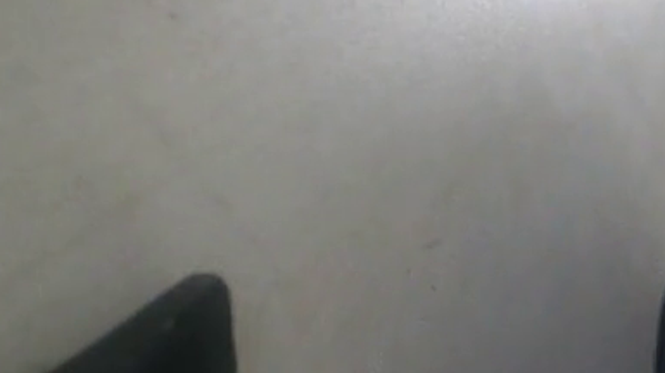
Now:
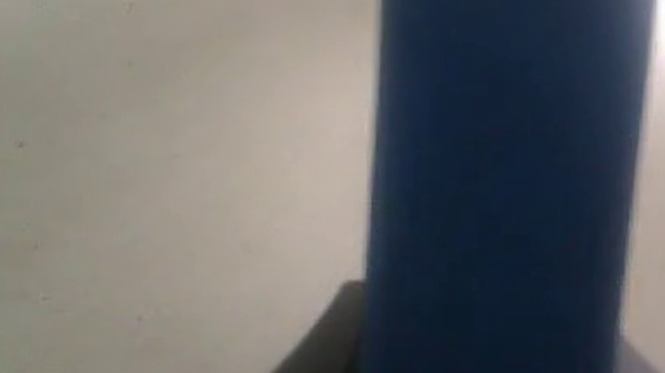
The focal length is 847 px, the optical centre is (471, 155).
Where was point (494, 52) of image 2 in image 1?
moved
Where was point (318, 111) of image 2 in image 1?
out of view
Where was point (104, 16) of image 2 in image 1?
out of view
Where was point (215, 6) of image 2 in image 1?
out of view
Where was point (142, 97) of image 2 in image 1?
out of view
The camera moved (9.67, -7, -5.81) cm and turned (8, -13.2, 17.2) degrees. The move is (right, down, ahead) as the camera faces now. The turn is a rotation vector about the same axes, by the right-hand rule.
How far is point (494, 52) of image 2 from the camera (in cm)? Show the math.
Same point in image 1: it moved, so can't triangulate
Depth by eye ≈ 7.0 cm
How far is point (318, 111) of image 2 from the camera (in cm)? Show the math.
Same point in image 1: out of view, so can't triangulate
Depth by eye ≈ 32.1 cm
